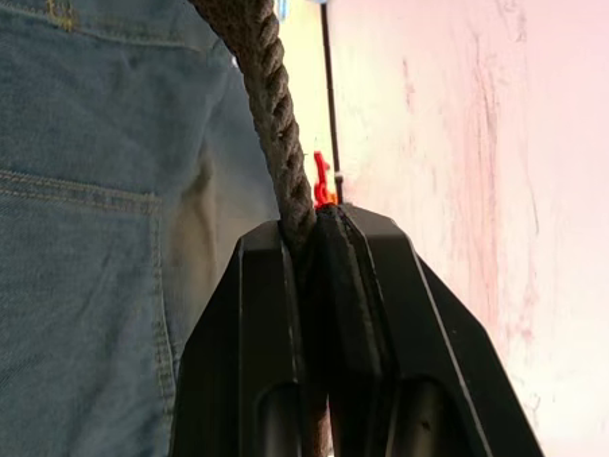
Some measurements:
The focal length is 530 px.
1. Now determine: the surface at (121,206) or the surface at (520,115), which is farther from the camera?
The surface at (520,115).
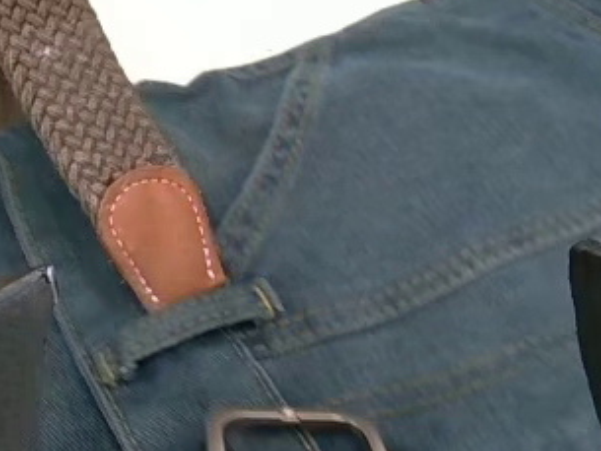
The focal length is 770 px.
2. Now determine: the surface at (497,182) or the surface at (335,8), which is farther from the camera?
The surface at (335,8).
